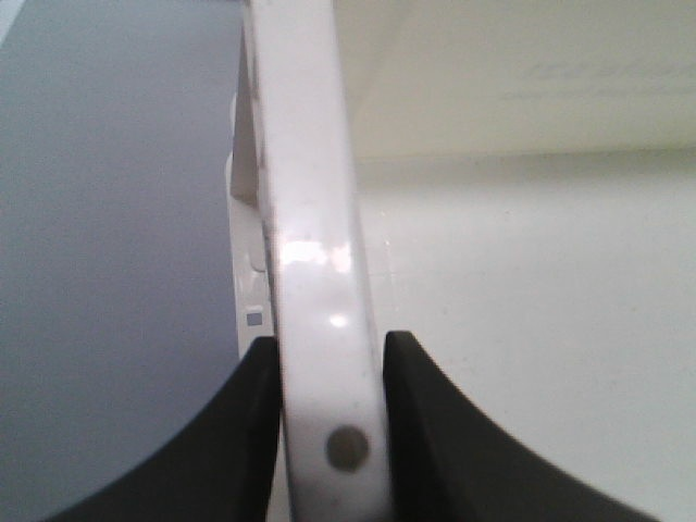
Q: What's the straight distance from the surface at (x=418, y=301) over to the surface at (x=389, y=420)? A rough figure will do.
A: around 8 in
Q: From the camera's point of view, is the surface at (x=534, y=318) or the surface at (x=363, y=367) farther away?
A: the surface at (x=534, y=318)
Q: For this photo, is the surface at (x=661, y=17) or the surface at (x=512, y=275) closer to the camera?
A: the surface at (x=661, y=17)
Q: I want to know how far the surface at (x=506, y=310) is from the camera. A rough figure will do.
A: around 13 in
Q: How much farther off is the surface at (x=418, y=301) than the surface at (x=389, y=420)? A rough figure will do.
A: around 8 in
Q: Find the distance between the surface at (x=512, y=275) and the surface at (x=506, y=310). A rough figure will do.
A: around 1 in
